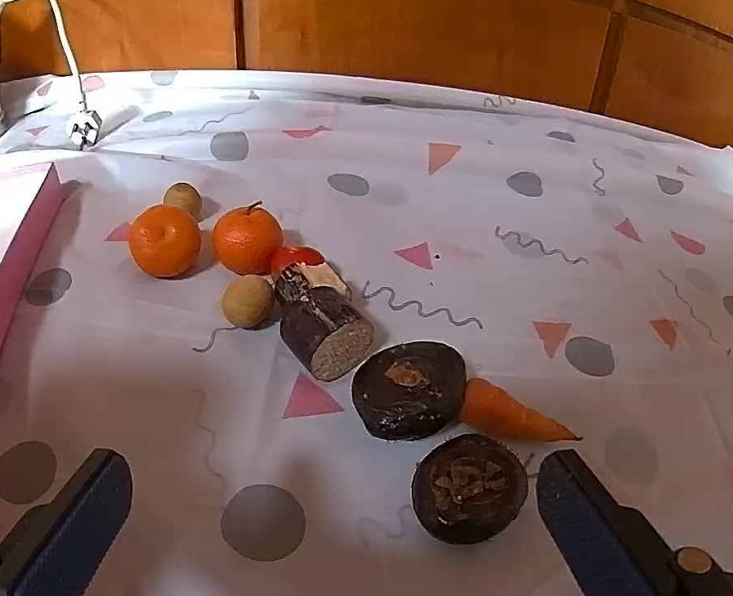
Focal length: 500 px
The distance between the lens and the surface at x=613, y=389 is 0.239 m.
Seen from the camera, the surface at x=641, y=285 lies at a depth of 0.310 m.
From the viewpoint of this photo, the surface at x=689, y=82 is 0.451 m away.
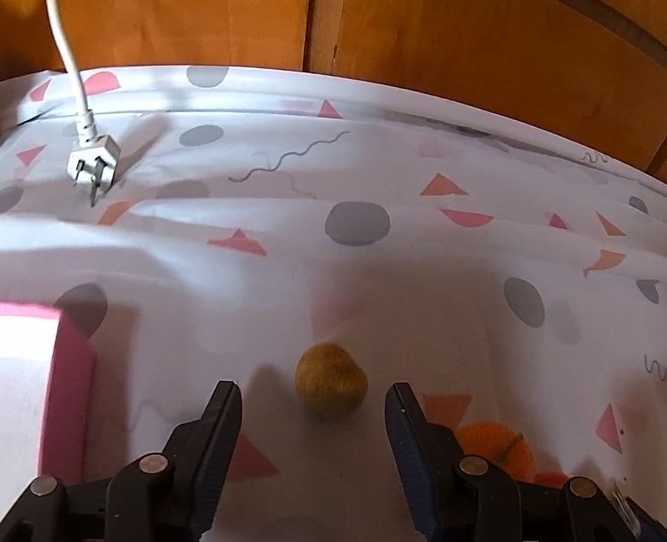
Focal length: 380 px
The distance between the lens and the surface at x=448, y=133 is 0.281 m.
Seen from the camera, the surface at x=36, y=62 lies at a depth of 0.235 m.
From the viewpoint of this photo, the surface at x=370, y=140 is 0.250 m away.
